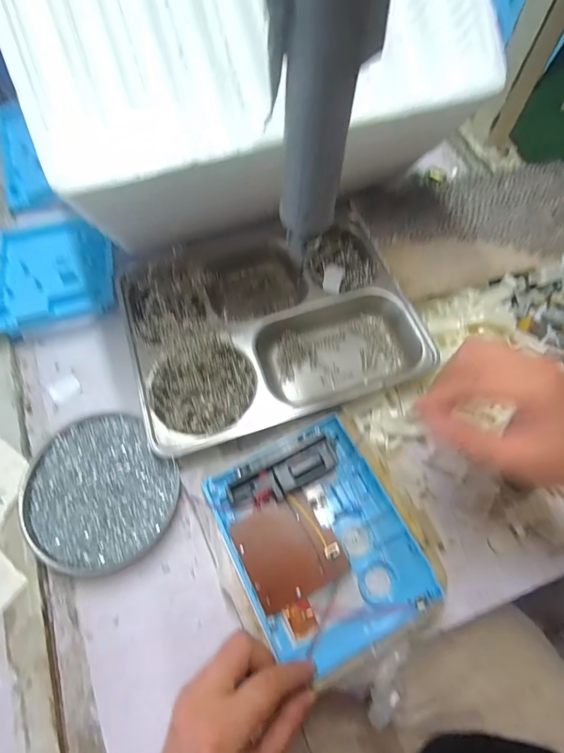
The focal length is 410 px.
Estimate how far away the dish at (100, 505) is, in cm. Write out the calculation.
Endpoints: (100, 414), (100, 576)
Real span ≈ 14.6 cm
Span in pixels = 576 − 414 = 162 px
Distance from the camera = focal length × real span / span in pixels = 410 × 14.6 / 162 = 37.0 cm
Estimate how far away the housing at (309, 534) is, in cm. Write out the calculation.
Endpoints: (266, 446), (377, 653)
Real span ≈ 18.4 cm
Span in pixels = √((377 − 266)² + (653 − 446)²) = 235 px
Distance from the camera = focal length × real span / span in pixels = 410 × 18.4 / 235 = 32.1 cm
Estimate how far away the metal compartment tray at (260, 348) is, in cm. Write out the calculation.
Endpoints: (142, 409), (420, 317)
Real span ≈ 30.1 cm
Span in pixels = √((420 − 142)² + (409 − 317)²) = 293 px
Distance from the camera = focal length × real span / span in pixels = 410 × 30.1 / 293 = 42.1 cm
